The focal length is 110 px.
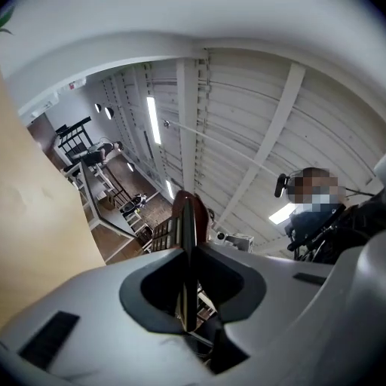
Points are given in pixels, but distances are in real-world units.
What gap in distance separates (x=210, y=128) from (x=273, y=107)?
129.8 centimetres

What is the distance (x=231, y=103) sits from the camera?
159.3 centimetres

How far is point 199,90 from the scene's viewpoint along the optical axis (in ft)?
5.669

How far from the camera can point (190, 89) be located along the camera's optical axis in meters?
1.628

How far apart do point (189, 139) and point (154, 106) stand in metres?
1.103

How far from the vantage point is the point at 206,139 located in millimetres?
2522

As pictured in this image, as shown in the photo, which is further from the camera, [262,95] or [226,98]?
[226,98]

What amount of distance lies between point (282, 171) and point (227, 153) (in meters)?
1.174

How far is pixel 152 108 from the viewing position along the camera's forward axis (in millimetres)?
2068

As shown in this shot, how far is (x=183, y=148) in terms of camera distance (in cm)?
284.1

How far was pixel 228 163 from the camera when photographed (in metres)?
2.546

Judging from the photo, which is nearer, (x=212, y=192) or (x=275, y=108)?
(x=275, y=108)

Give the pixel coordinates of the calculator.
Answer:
(186, 215)

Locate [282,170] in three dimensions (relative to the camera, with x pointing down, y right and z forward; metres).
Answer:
(-0.393, 1.633, 1.772)

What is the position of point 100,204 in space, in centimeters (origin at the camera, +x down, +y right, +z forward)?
(12.9, -96.1, 98.2)

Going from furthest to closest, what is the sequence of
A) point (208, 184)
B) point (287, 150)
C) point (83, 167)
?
point (208, 184)
point (287, 150)
point (83, 167)

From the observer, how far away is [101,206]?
99.8 cm

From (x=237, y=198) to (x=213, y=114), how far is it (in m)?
1.963
